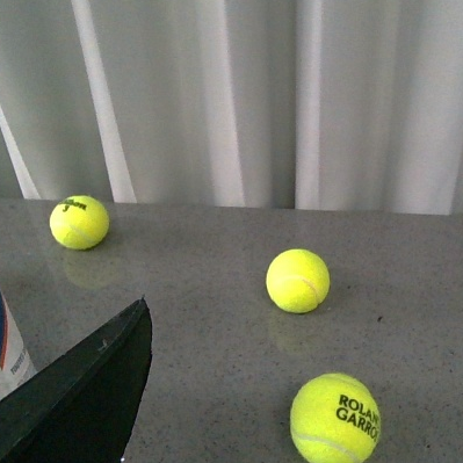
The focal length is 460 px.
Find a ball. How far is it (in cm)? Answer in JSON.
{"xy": [335, 416], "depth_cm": 32.2}
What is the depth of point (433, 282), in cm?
55.8
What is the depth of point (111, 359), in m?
0.081
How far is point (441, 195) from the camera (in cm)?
68.4
